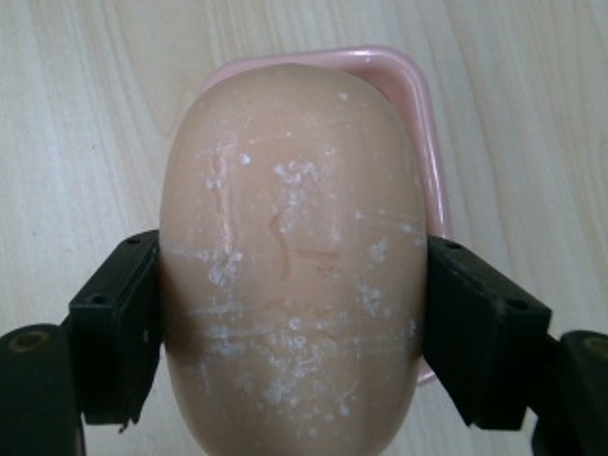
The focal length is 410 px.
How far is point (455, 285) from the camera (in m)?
0.076
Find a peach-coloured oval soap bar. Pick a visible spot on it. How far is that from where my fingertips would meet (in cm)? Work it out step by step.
Where the fingertips would meet: at (279, 251), depth ≈ 11.2 cm
Peach-coloured oval soap bar: at (293, 232), depth ≈ 7.2 cm
Forward = object depth - fingertip depth = 7.2 - 11.2 = -4.0 cm
Right of the fingertips ≈ -0.1 cm
Down from the fingertips ≈ -0.6 cm
Straight-line distance = √(forward² + right² + down²) = √((-4.0)² + (-0.1)² + (-0.6)²) = 4.0 cm
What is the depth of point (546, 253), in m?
0.178
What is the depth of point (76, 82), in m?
0.183
